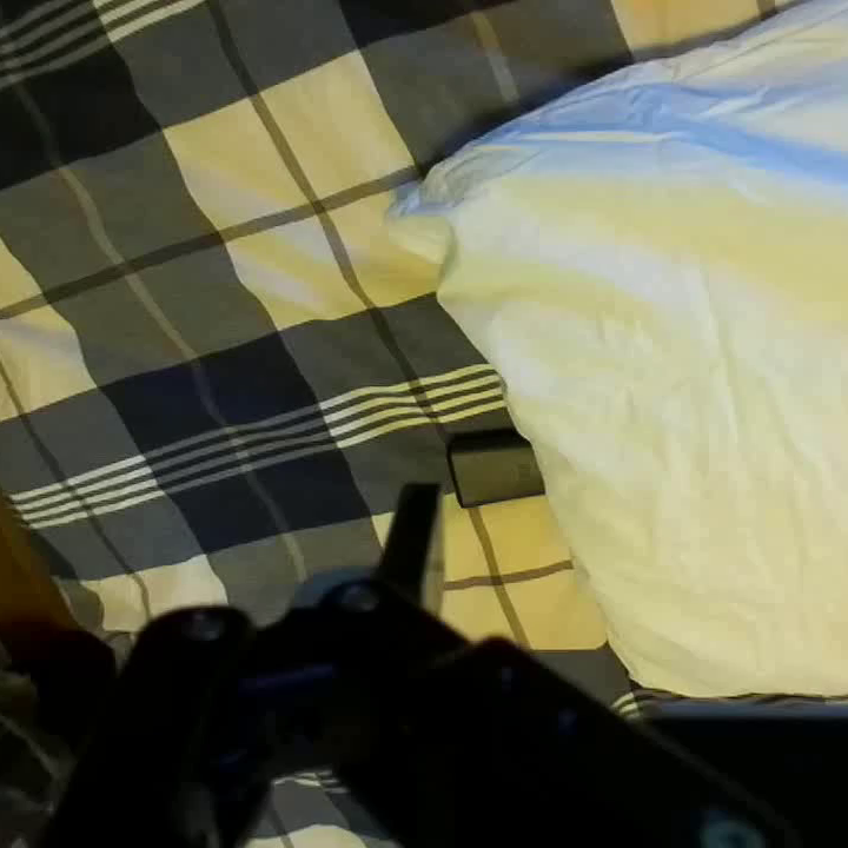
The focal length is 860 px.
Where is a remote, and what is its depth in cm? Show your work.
Position in the image: (495, 466)
Edge pixels: (486, 428), (499, 502)
Apparent size = sqrt((499 - 486)^2 + (502 - 428)^2) = 75 px
Actual size ≈ 5.7 cm
Depth = focal length * actual size / apparent size = 860 * 5.7 / 75 = 65.4 cm
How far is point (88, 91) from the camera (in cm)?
57.0
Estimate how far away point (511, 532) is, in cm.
66.2
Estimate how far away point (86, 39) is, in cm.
55.8
